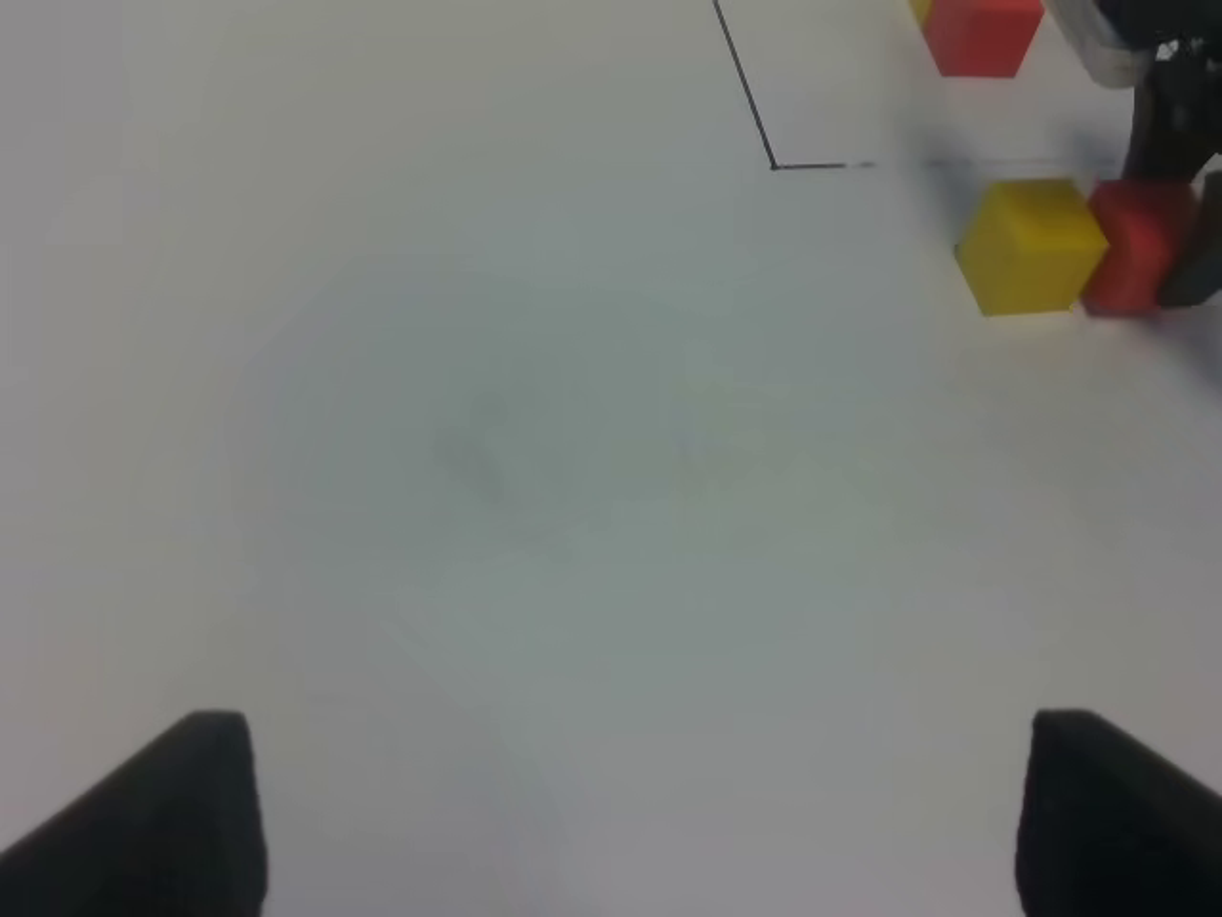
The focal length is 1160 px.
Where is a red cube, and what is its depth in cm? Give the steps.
Location: (1142, 218)
Endpoints: (1134, 314), (1146, 184)
Span in the image = √((1146 − 1134)² + (314 − 184)²) = 131 px
True span ≈ 5.2 cm
Distance from the camera = focal length × true span / span in the image = 1160 × 5.2 / 131 = 46.0 cm
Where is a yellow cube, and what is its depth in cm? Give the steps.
Location: (1033, 247)
Endpoints: (959, 247), (1106, 247)
Span in the image = 1106 − 959 = 147 px
True span ≈ 6.0 cm
Distance from the camera = focal length × true span / span in the image = 1160 × 6.0 / 147 = 47.3 cm
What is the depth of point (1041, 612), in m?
0.409
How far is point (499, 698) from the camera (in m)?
0.375
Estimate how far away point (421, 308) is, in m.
0.467
